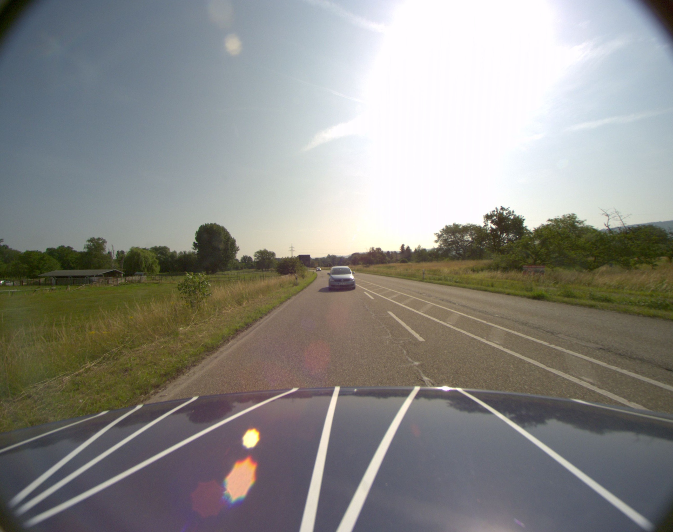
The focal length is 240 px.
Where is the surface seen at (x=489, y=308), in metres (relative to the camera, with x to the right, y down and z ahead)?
(5.37, 1.40, 8.38)

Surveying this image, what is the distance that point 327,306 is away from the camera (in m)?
9.77

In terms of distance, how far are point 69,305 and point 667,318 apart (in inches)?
1590

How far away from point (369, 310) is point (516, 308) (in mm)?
4977

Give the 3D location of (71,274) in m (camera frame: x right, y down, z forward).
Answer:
(-65.96, 1.58, 58.60)

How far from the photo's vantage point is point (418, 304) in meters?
9.54

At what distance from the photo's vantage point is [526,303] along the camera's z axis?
8.91 metres

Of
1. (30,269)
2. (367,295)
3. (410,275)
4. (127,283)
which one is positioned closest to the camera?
(367,295)

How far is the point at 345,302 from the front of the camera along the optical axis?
10.7 meters

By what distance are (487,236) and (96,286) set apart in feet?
257

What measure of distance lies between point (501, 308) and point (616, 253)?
22.1 m

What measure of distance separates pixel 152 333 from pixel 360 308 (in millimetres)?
6429

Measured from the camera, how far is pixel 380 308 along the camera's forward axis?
8.87m

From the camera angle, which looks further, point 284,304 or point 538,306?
point 284,304

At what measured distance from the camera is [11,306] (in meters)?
24.8

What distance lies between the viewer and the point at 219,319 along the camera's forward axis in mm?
8596

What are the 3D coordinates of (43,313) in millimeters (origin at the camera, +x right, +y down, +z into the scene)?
(-25712, 3869, 20638)

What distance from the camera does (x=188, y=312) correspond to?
23.5ft

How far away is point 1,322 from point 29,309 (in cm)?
710

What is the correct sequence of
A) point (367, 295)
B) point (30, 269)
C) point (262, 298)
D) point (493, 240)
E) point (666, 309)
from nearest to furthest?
point (666, 309), point (367, 295), point (262, 298), point (493, 240), point (30, 269)

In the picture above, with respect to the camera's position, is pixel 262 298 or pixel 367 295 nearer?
pixel 367 295

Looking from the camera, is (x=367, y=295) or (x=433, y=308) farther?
(x=367, y=295)

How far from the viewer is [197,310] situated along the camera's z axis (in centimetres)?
814
